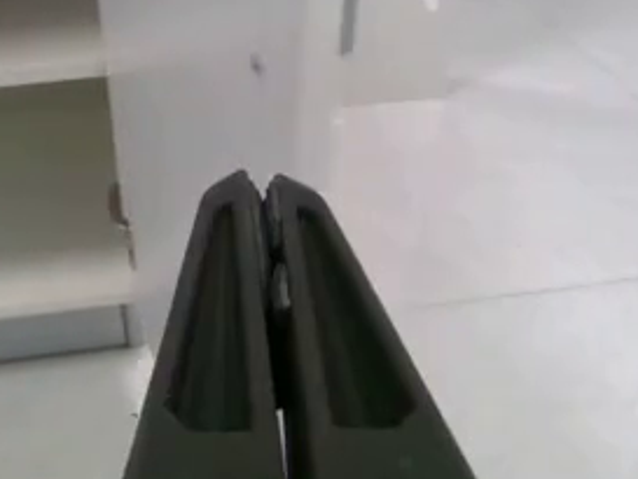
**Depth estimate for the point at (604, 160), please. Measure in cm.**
125.5

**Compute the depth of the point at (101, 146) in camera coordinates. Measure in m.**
0.964

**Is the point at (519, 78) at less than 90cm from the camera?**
No.

